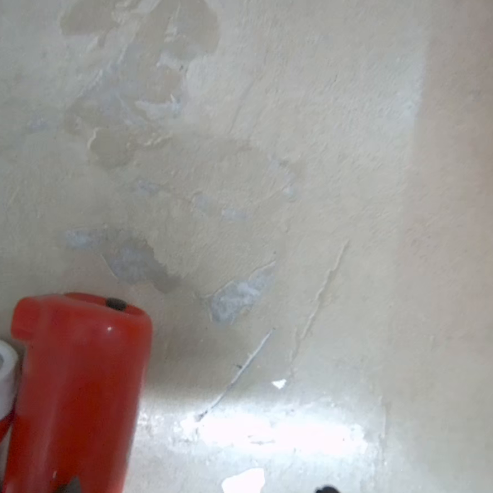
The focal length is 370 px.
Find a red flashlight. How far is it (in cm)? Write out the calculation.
Location: (85, 336)
Edges: (8, 457), (124, 474)
Span in the image = sqrt((124 - 8)**2 + (474 - 457)**2) = 117 px
Physical span ~ 3.3 cm
Depth = focal length * physical span / span in the image = 370 * 3.3 / 117 = 10.4 cm
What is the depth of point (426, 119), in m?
0.125
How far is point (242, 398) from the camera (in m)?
0.137
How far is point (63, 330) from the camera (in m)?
0.100
